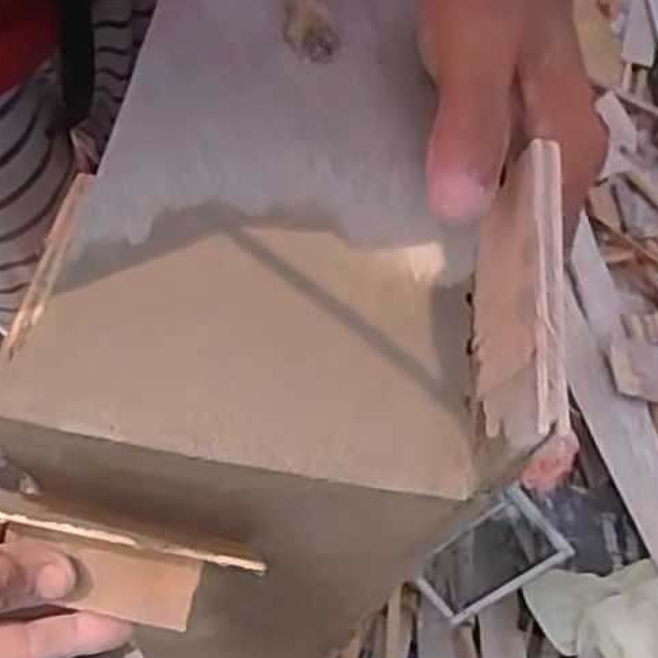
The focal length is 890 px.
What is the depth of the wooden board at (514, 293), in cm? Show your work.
Endpoints: (524, 149), (533, 447)
True size ≈ 9.2 cm
Size in the image = √((533 - 524)² + (447 - 149)²) = 298 px
Distance from the camera = focal length × true size / size in the image = 890 × 9.2 / 298 = 27.5 cm
